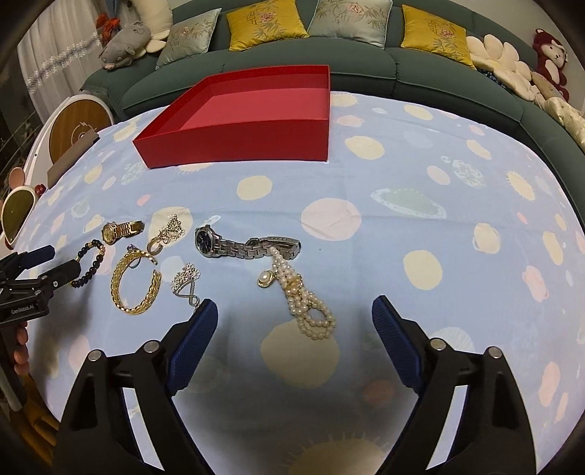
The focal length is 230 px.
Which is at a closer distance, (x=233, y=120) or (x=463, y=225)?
(x=463, y=225)

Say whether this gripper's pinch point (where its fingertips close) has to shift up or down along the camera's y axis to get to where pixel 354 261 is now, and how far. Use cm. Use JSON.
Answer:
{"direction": "up", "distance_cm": 1.9}

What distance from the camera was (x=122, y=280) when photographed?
163 millimetres

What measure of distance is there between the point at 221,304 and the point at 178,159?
191 mm

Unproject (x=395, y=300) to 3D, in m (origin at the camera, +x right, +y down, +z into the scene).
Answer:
(0.070, 0.044, 0.138)

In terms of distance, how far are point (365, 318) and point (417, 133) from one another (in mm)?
259

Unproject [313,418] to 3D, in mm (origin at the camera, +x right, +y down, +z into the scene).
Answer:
(13, 108, 101)

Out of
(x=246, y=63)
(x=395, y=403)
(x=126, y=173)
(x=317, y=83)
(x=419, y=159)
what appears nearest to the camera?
(x=395, y=403)

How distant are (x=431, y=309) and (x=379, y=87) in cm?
88.0

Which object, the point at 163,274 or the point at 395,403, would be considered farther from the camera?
the point at 163,274

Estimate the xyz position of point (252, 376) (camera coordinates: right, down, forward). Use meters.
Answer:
(-0.025, 0.086, 0.119)

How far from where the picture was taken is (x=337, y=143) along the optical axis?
24.1 cm

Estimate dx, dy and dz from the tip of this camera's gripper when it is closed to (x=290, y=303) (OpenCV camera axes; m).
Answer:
(-0.002, 0.006, 0.011)

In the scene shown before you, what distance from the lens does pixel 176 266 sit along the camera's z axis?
0.548ft

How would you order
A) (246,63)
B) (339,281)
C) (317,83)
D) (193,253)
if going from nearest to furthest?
(339,281)
(193,253)
(317,83)
(246,63)

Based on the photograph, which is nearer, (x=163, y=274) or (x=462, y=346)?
(x=462, y=346)

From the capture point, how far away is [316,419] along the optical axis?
0.10 meters

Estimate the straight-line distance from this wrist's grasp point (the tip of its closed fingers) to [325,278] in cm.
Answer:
3.3

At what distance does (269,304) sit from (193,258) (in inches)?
2.99

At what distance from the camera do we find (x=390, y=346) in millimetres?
87

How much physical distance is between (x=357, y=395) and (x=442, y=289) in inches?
3.78

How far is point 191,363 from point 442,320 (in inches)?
6.08

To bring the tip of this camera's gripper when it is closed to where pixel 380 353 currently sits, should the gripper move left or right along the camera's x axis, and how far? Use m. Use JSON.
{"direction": "right", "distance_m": 0.054}

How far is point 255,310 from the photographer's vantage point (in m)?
0.14

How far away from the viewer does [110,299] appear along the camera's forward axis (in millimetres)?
152

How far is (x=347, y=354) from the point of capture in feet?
0.40

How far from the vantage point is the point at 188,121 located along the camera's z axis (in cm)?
32.0
